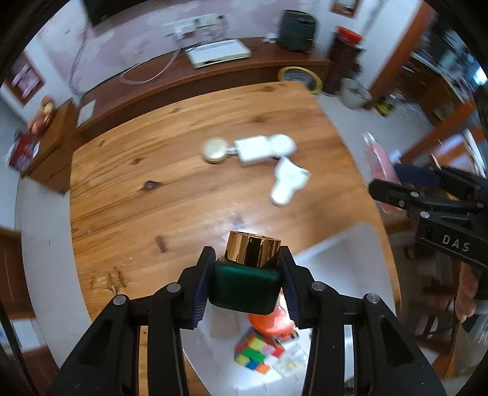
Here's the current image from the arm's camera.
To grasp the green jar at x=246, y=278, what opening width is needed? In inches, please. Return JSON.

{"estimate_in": 1.4}

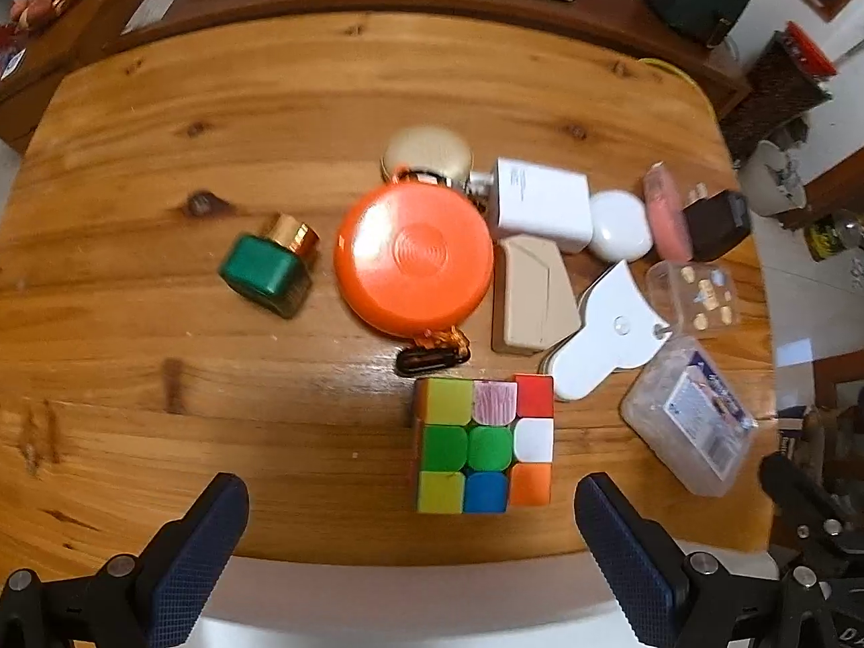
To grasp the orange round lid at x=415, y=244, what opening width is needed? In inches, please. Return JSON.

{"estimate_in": 2.8}

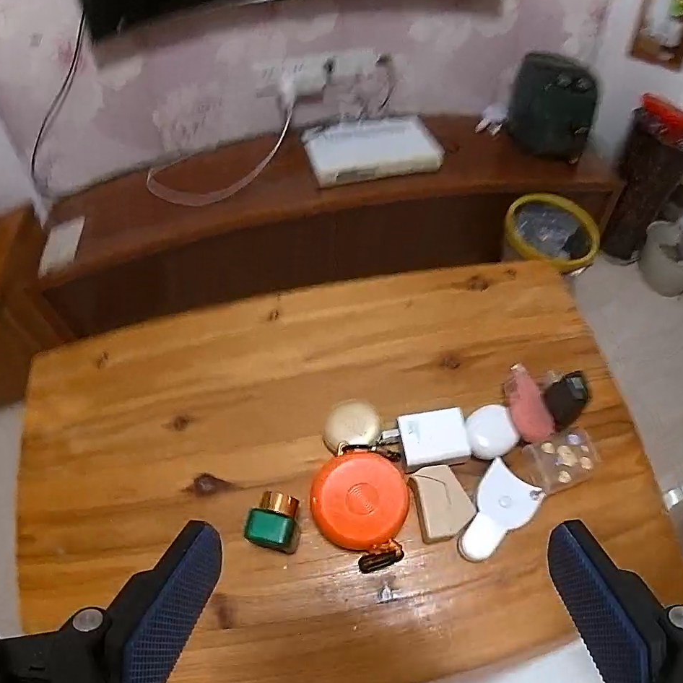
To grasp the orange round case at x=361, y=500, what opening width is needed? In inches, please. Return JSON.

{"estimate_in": 2.9}

